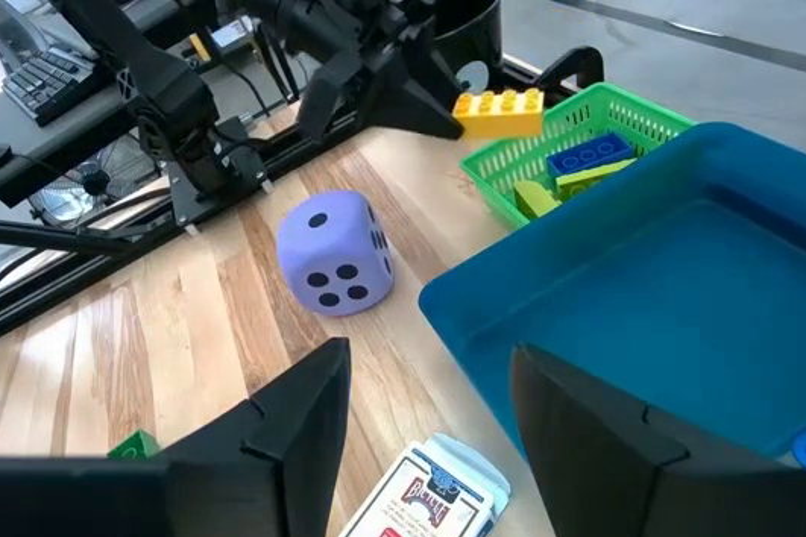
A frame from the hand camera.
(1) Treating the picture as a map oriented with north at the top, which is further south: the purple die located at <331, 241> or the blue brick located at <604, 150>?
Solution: the purple die
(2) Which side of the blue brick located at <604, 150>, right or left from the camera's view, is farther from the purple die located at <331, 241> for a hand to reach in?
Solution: right
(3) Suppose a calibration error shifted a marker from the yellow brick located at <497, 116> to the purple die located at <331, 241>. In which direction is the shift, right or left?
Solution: left
